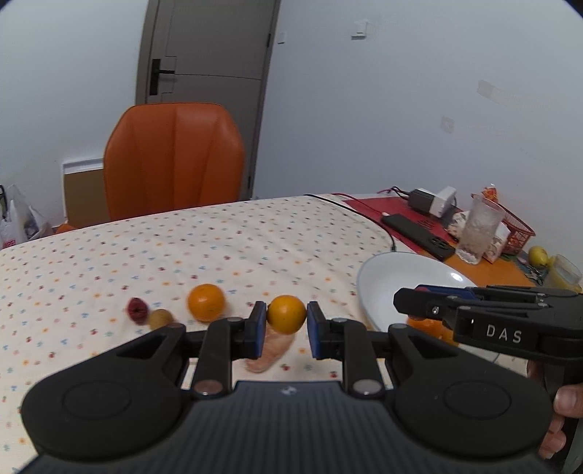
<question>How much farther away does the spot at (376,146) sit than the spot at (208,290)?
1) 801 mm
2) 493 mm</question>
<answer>1</answer>
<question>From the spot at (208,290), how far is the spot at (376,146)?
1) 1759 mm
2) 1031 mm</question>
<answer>2</answer>
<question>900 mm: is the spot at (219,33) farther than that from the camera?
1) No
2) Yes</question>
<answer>2</answer>
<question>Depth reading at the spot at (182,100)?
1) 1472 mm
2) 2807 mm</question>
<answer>1</answer>
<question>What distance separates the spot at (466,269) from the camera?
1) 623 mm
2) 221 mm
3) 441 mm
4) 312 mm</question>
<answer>3</answer>
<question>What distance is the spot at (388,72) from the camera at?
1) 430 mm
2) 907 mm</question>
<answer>2</answer>
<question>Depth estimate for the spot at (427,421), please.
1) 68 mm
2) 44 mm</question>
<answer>2</answer>
